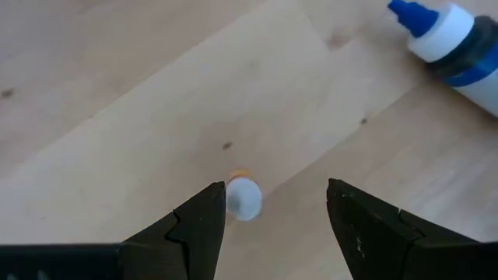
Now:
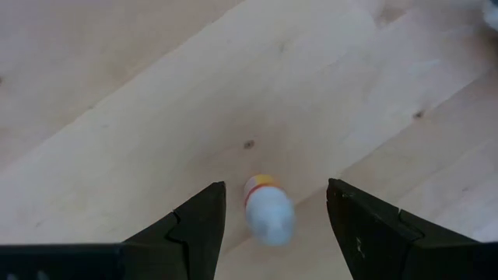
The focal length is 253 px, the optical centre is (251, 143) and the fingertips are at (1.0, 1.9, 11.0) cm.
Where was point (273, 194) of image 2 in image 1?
[246, 183]
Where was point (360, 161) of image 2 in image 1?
[320, 158]
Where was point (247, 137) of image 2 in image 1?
[226, 139]
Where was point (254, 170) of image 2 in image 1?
[232, 166]
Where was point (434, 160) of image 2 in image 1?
[378, 157]
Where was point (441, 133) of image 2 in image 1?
[382, 135]
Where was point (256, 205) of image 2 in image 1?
[232, 192]
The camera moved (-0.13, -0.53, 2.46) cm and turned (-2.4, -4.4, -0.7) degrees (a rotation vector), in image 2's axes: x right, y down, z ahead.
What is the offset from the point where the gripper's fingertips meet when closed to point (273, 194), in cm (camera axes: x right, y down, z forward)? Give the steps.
In image 1: (246, 183)
Lens distortion: small
Without the rotation = (246, 183) rotated by (2.4, 4.4, 0.7) degrees = (265, 172)
Shift in y = 172 - 194 = -22 px
Pixels from centre = 172 - 143 = 29 px
Depth = (focal length * move down - pixels from centre * move ahead) / shift = (253 * (-0.53) - 29 * 2.46) / (-22) = (-134.09 - 71.34) / (-22) = -205.43 / (-22) = 9.3 cm
Right of the camera = (x - centre x) * depth / focal length = (273 - 251) * 9.3 / 253 = 0.8 cm
Down from the camera = (y - centre y) * depth / focal length = (194 - 143) * 9.3 / 253 = 1.9 cm
Offset = (right, down, depth) - fingertips = (0.8, 1.9, 9.3) - (1.0, 1.9, 11.0) = (-0.2, 0.0, -1.7) cm
Between the fingers? yes
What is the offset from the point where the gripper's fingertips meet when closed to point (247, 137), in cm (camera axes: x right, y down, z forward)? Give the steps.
In image 1: (226, 139)
Lens distortion: small
Without the rotation = (226, 139) rotated by (2.4, 4.4, 0.7) degrees = (246, 128)
Shift in y = 128 - 137 = -9 px, too small to triangulate
Depth: about 11.8 cm
Right of the camera = (x - centre x) * depth / focal length = (247 - 251) * 11.8 / 253 = -0.2 cm
Down from the camera = (y - centre y) * depth / focal length = (137 - 143) * 11.8 / 253 = -0.3 cm
Offset = (right, down, depth) - fingertips = (-0.2, -0.3, 11.8) - (1.0, 1.9, 11.0) = (-1.2, -2.2, 0.8) cm
Between the fingers? no
